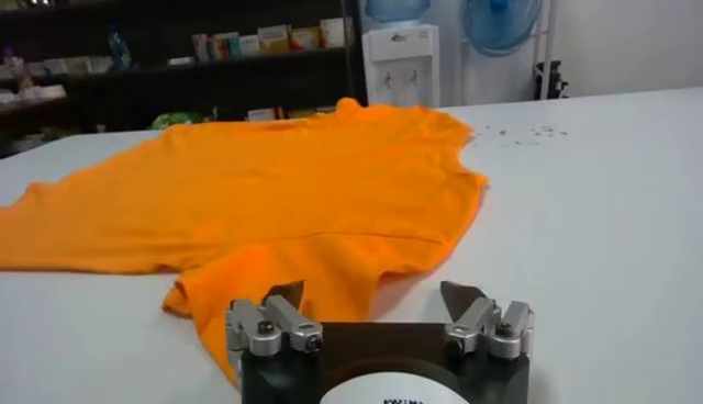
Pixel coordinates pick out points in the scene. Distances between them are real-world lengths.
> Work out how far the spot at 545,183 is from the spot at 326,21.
Approximately 4.8 ft.
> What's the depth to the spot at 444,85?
Approximately 5.4 ft.
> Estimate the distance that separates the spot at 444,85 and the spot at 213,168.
Approximately 4.6 ft.
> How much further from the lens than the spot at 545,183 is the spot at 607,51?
Approximately 4.2 ft.
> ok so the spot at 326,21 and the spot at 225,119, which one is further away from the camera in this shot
The spot at 225,119.
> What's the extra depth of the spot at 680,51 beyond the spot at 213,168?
Approximately 3.6 ft.
